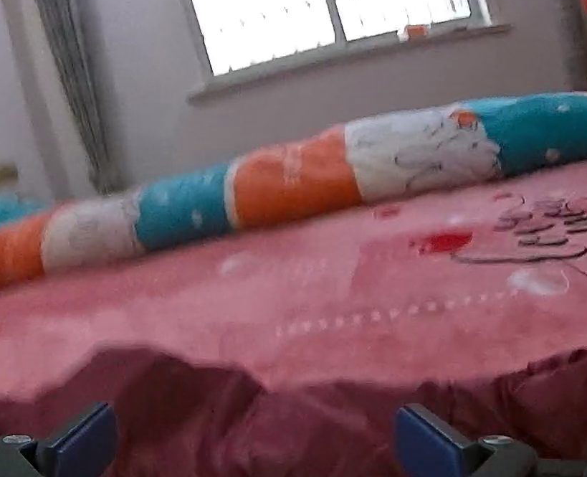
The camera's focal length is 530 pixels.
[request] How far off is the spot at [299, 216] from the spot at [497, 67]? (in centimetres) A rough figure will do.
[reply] 143
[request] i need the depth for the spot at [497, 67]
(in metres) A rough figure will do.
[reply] 1.92
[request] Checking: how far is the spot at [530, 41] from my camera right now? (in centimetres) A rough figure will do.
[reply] 186
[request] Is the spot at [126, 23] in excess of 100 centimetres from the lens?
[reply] yes
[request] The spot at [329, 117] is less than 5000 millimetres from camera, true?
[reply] yes
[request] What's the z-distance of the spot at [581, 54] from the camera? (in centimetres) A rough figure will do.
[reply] 179
